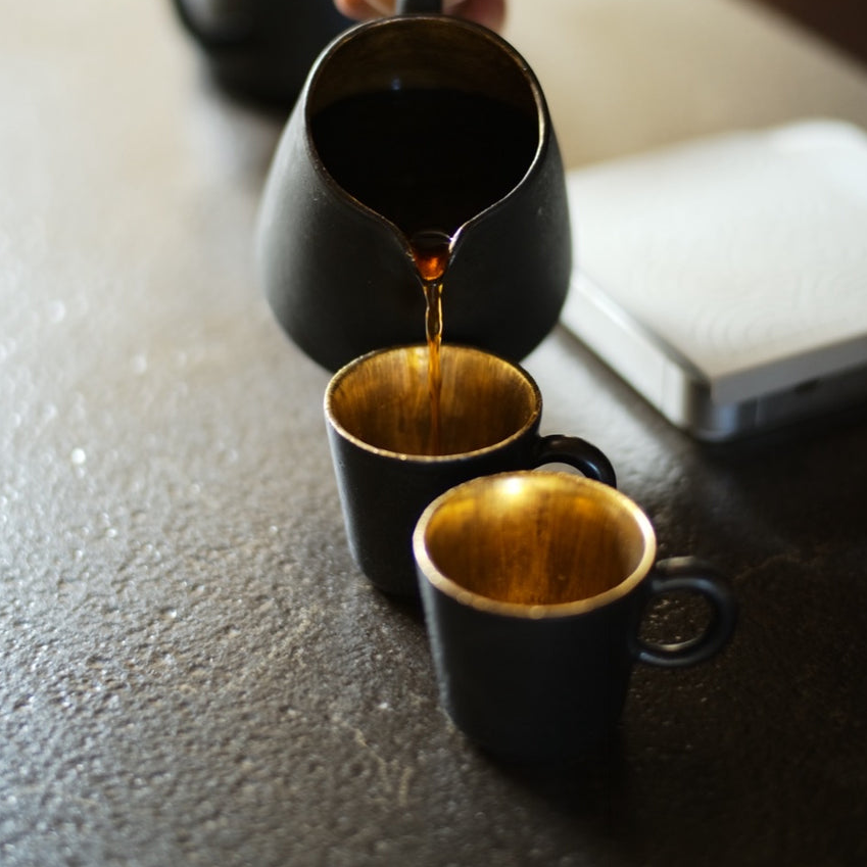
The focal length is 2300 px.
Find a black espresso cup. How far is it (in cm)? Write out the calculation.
Position in the image: (548, 608)
Opposite edges: (436, 498), (625, 684)
Apparent span = sqrt((625 - 436)**2 + (684 - 498)**2) = 265 px
Real span ~ 7.2 cm
Depth = focal length * real span / apparent span = 2300 * 7.2 / 265 = 62.5 cm
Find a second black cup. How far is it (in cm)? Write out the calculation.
Position in the image: (428, 455)
Opposite edges: (339, 491), (536, 388)
Apparent span = sqrt((536 - 339)**2 + (491 - 388)**2) = 222 px
Real span ~ 6.6 cm
Depth = focal length * real span / apparent span = 2300 * 6.6 / 222 = 68.4 cm
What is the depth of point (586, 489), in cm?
63.6
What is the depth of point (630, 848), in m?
0.619
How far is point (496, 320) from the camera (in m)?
0.688
